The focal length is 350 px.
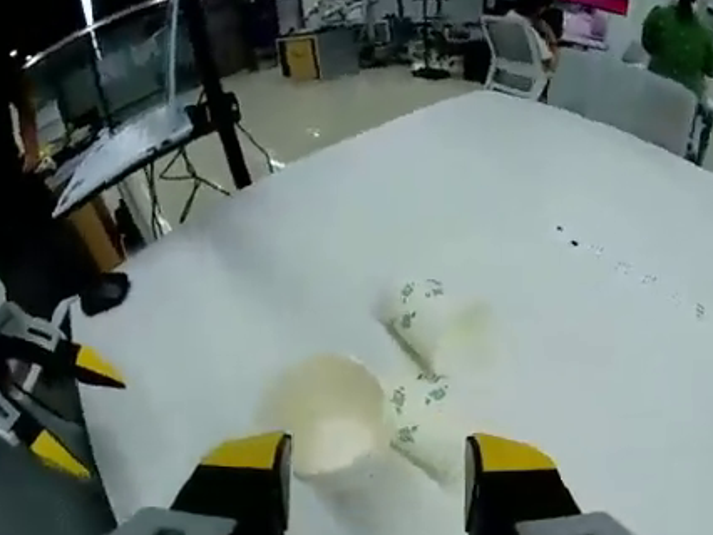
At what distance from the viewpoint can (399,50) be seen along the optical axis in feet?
14.513

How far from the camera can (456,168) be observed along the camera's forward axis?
0.575 meters

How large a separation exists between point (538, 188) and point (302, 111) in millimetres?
3211

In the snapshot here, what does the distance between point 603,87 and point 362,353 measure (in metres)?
0.946

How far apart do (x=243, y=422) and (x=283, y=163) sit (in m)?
2.277

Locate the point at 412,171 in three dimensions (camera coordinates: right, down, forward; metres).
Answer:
(0.094, -0.164, 0.578)

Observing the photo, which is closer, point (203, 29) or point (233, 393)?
point (233, 393)

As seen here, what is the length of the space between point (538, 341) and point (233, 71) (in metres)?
5.786

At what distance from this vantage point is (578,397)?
9.94 inches

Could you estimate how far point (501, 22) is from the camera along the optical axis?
1449 millimetres

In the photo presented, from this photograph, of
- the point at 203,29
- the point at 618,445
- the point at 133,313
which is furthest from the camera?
the point at 203,29

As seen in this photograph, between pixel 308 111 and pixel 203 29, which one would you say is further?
pixel 308 111

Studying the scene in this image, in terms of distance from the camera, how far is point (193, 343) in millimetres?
359

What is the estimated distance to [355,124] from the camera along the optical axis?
2.741 meters

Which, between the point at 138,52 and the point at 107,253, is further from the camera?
the point at 138,52

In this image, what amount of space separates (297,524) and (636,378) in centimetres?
33.0

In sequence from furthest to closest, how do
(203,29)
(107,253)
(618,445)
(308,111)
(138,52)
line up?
(138,52)
(308,111)
(107,253)
(203,29)
(618,445)

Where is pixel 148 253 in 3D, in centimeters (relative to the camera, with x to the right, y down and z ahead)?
(-34.3, -2.3, 50.6)

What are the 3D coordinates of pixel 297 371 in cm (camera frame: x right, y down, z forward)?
(-3.6, 6.3, 20.3)

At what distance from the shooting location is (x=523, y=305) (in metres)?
0.340

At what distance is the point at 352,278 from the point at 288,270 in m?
0.083

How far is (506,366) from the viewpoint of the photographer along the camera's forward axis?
29.1 cm

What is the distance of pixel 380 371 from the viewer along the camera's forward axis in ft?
1.015
